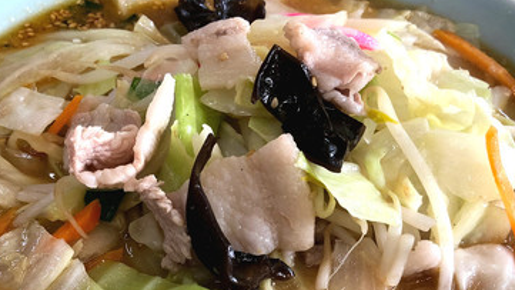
Prompt: Does the sliced pork seen at (x=263, y=199) surpass 0.043 metres in width? Return JSON.
Response: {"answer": false}

